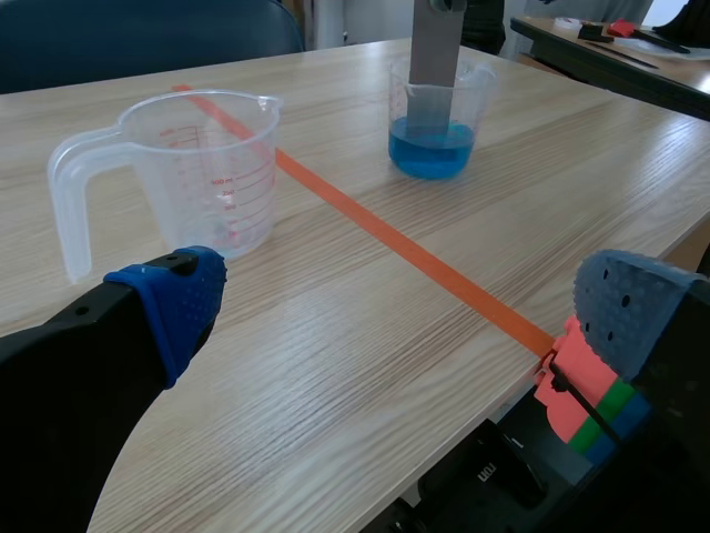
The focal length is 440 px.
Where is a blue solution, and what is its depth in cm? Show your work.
Pixel: (435, 156)
Opposite edges: (389, 144), (469, 154)
Size in the image = sqrt((469 - 389)^2 + (154 - 144)^2) = 81 px
Real size: about 7.3 cm
Distance = focal length * real size / size in the image = 440 * 7.3 / 81 = 39.7 cm
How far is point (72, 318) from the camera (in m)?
0.071
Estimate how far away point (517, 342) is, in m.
0.255
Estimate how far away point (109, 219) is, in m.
0.320
